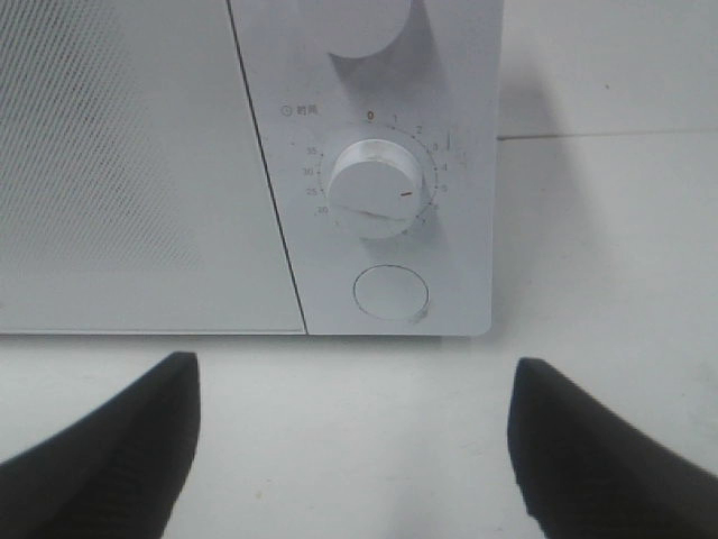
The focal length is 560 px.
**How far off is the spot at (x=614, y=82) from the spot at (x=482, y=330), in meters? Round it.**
0.31 meters

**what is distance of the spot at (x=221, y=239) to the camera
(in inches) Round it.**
10 inches

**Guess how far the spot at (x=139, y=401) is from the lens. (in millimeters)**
97 millimeters

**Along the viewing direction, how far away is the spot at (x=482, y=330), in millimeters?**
273 millimeters

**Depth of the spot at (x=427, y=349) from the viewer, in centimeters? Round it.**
29 centimeters

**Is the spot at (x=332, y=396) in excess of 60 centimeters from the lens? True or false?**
false

